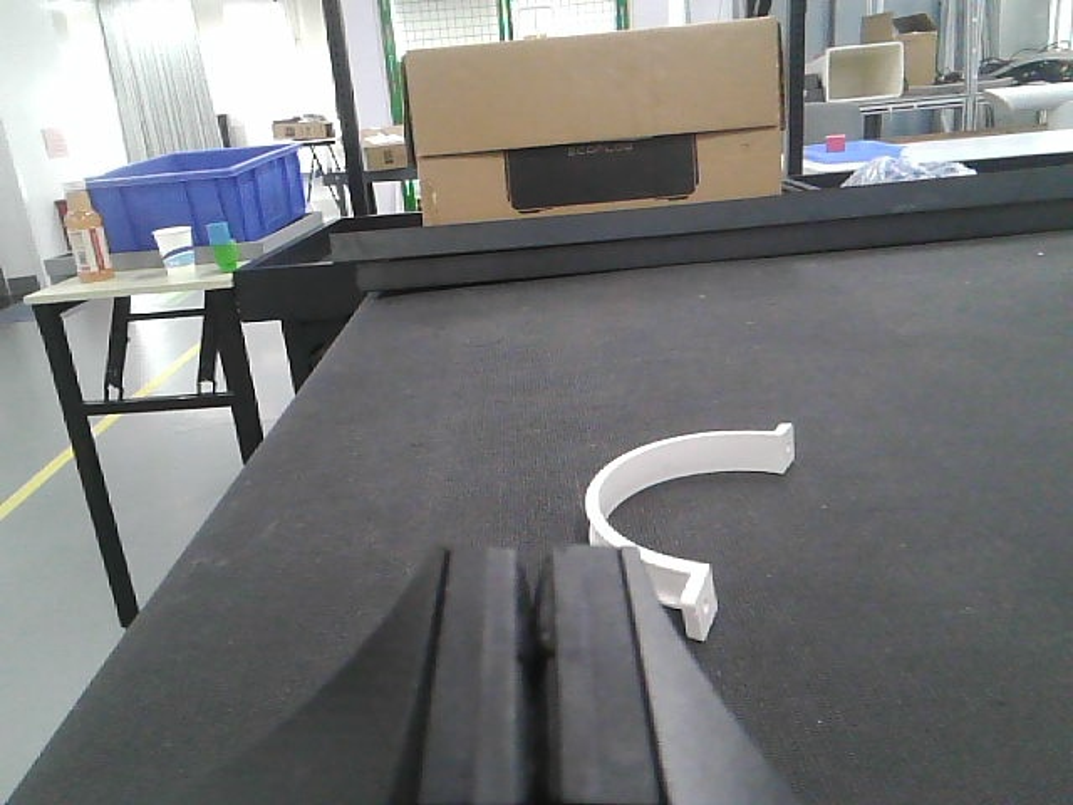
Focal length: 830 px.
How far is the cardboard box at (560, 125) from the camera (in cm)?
103.2
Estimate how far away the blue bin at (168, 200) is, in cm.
176.5
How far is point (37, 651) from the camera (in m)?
1.717
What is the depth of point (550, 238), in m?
1.045
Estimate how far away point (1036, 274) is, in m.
0.861
